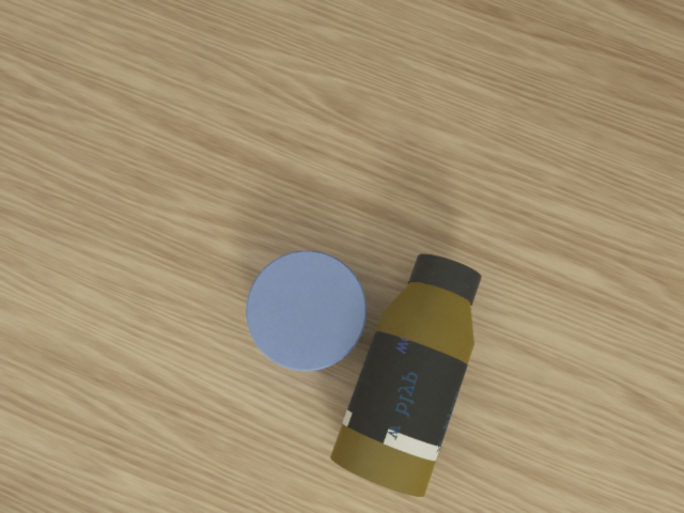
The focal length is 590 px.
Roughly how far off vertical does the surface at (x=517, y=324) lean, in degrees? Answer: 90
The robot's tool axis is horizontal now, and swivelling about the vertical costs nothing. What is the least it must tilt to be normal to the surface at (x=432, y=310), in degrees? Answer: 65
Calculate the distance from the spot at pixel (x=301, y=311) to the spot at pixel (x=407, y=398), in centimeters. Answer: 6.0
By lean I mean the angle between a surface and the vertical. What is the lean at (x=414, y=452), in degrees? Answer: 66
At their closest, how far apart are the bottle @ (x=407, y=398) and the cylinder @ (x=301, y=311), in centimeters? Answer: 0.5
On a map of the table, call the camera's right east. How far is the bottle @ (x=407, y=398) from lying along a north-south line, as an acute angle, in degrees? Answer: 19
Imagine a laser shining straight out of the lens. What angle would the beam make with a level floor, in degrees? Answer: 79
